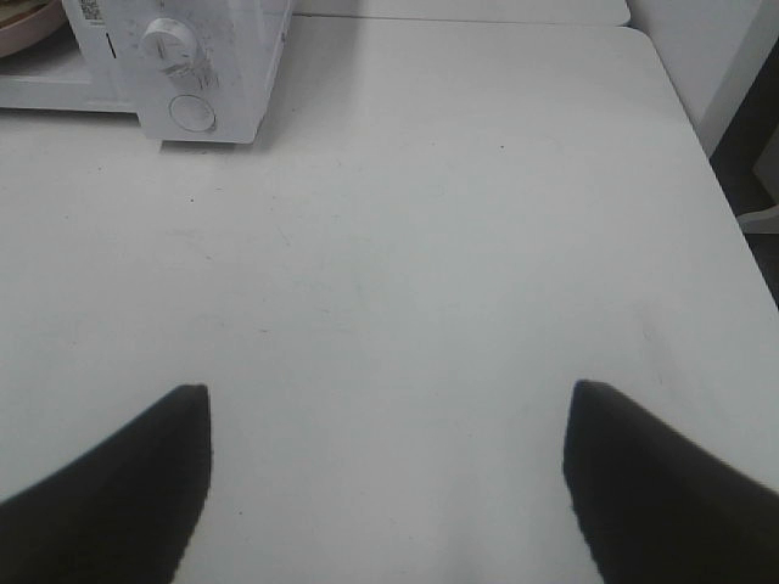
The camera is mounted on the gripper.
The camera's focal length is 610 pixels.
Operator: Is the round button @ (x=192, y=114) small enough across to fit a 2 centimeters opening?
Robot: No.
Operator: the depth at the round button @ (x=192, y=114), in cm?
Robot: 49.8 centimeters.
